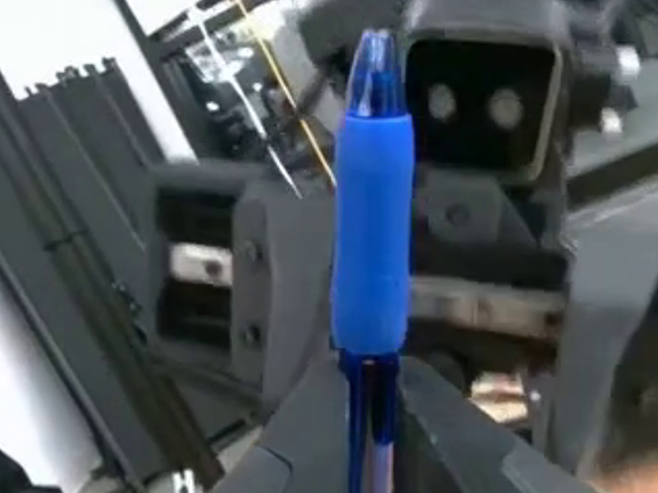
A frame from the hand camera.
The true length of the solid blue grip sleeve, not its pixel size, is 3.2 centimeters.
